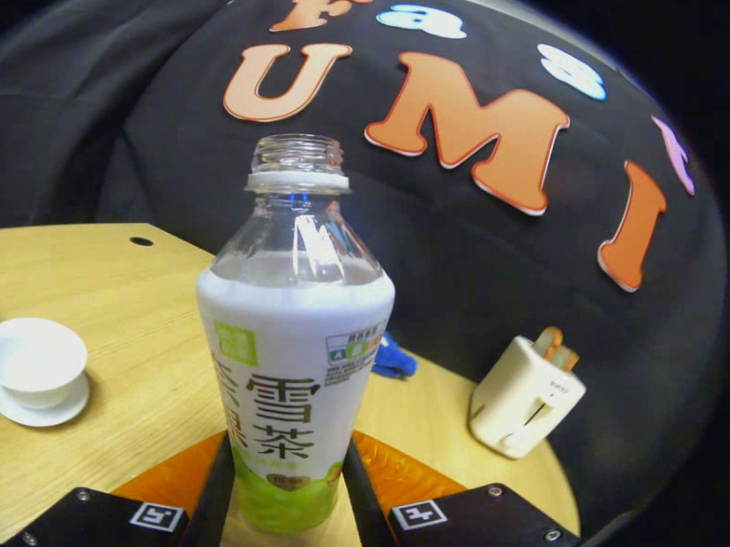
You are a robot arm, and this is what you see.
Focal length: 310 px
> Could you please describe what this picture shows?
A gripper is around an uncapped plastic bottle with a white and green label, with a white cup on a saucer and a toaster nearby and large letters on a dark backdrop.
> What's the depth to the desk near column 132, row 399?
16.0 centimetres from the camera.
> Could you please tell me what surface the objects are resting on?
A light wooden table
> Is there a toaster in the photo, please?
Yes, there is a toaster.
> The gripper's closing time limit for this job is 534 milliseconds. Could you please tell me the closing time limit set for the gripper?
The closing time limit is 534 milliseconds.
